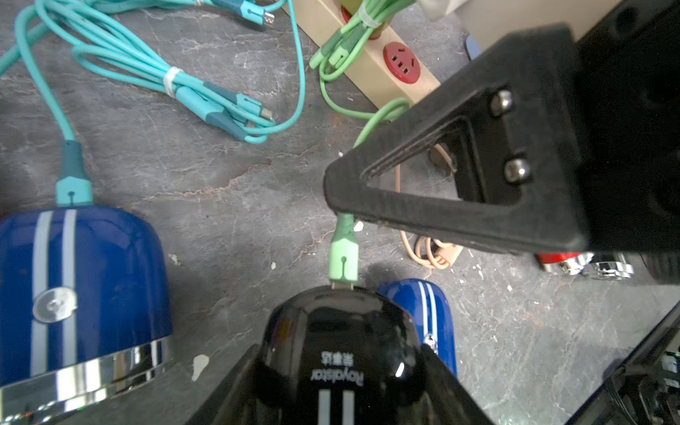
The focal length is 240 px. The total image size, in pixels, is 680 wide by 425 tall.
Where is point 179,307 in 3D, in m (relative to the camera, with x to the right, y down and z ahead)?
(-0.080, 0.044, 0.120)

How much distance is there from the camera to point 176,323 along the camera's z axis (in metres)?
0.117

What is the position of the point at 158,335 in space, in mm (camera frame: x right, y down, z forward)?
(-72, 46, 96)

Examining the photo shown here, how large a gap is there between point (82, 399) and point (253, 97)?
16.2cm

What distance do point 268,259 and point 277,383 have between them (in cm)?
8.0

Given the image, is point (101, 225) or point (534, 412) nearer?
point (101, 225)

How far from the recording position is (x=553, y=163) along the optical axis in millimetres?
69

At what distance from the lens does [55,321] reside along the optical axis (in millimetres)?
78

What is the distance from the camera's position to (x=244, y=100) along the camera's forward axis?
0.142m

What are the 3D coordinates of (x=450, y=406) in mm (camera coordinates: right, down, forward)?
(28, 46, 60)

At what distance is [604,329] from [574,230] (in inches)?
13.77

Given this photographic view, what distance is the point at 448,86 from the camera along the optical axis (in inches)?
3.19

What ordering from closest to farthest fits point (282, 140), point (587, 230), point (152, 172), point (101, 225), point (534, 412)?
point (587, 230) → point (101, 225) → point (152, 172) → point (282, 140) → point (534, 412)

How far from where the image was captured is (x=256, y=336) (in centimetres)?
13.0

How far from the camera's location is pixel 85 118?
12.4 cm

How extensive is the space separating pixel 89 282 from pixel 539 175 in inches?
5.94

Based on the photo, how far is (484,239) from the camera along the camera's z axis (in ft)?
0.244

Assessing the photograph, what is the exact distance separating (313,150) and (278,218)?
2.20 inches

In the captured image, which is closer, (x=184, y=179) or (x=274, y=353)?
(x=274, y=353)

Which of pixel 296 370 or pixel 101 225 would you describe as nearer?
pixel 296 370

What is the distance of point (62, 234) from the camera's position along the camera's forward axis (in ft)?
0.284

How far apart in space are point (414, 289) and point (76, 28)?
0.699ft

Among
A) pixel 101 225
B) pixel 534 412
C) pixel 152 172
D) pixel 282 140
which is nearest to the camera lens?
pixel 101 225
